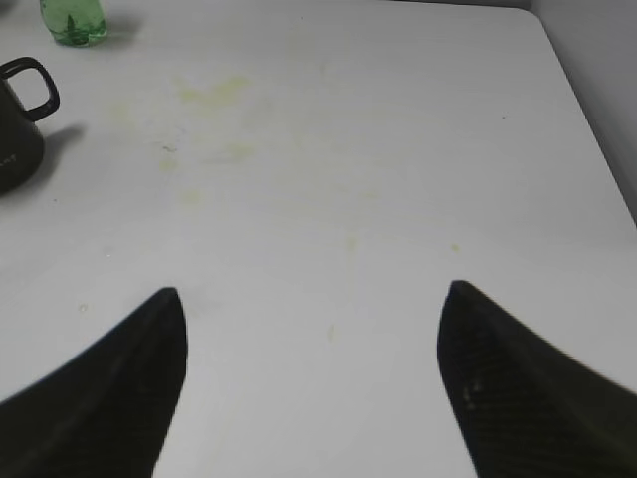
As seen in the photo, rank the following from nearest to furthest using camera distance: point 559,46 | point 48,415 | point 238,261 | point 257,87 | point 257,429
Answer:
point 48,415
point 257,429
point 238,261
point 257,87
point 559,46

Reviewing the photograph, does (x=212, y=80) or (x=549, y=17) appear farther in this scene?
(x=549, y=17)

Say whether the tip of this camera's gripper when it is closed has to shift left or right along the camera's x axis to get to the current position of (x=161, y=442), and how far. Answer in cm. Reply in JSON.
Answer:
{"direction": "left", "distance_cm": 3.3}

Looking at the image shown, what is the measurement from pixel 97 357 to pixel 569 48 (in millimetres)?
620

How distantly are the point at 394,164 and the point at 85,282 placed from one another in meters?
0.269

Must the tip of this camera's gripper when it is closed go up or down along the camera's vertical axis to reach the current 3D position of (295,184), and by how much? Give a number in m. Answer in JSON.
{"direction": "up", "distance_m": 0.057}

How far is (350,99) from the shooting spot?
498mm

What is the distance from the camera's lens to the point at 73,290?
348 mm

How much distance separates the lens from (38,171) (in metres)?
0.416

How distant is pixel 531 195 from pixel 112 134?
0.377 m

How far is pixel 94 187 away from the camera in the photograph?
1.338 ft

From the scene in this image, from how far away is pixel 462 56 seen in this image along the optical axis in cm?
55.5

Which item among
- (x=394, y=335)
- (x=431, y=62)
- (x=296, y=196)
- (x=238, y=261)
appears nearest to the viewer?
(x=394, y=335)

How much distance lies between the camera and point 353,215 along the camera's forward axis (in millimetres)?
402

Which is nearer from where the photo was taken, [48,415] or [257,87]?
[48,415]

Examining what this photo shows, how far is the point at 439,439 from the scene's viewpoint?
0.973ft

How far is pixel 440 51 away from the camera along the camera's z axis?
1.834ft

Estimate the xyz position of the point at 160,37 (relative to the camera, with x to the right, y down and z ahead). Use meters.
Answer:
(-0.179, -0.206, 0.552)

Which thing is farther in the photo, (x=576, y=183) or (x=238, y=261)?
(x=576, y=183)

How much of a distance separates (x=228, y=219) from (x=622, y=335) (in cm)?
30.1

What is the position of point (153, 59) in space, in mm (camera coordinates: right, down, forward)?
(-178, -173, 525)

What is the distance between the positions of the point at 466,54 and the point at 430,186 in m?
0.218

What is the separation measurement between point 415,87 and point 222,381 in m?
0.356

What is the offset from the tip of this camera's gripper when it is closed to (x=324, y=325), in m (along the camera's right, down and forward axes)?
(0.004, 0.047, 0.219)

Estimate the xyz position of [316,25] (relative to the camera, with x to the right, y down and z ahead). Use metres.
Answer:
(-0.005, -0.232, 0.583)

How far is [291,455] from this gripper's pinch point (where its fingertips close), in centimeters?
20.1

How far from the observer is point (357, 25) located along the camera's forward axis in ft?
1.926
